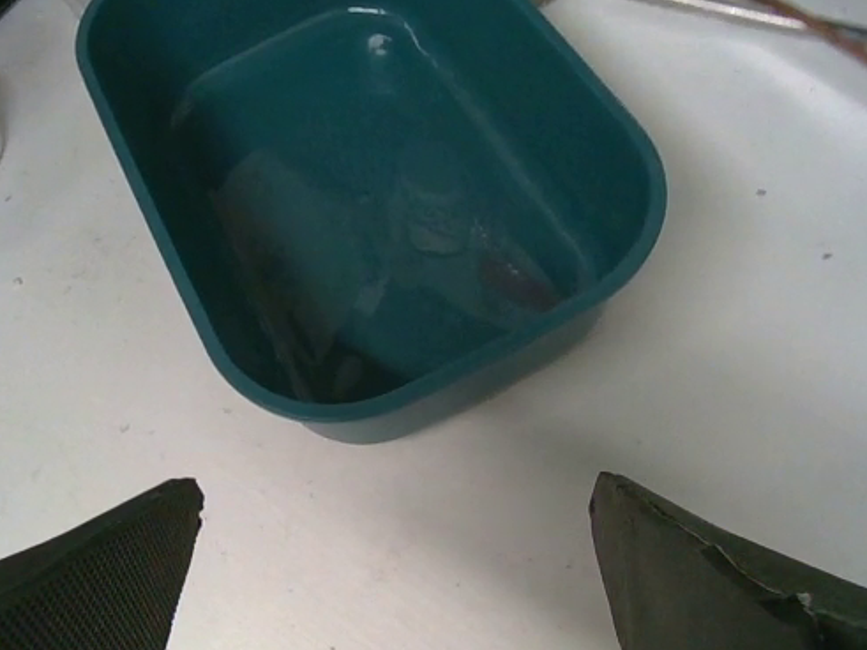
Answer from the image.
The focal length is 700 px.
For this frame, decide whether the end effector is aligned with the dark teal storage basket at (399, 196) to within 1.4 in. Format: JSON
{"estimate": false}
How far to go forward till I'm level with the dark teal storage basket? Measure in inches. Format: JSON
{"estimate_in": 7.5}
